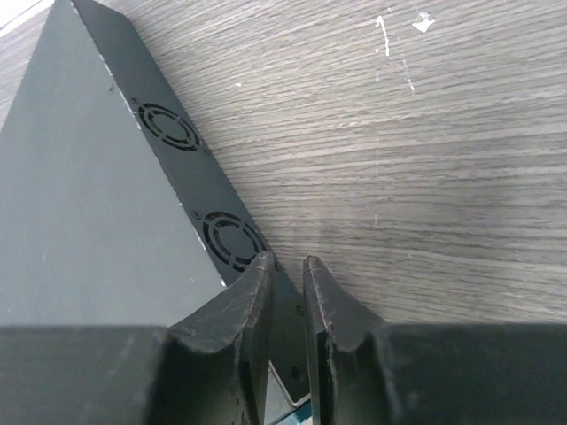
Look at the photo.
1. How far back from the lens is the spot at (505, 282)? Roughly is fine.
128 mm
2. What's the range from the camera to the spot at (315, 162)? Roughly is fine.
173 mm
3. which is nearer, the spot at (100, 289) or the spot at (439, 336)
The spot at (439, 336)
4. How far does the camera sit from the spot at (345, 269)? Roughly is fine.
164 mm
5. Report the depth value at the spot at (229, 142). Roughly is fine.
205 mm
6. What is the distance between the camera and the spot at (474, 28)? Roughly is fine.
135 mm
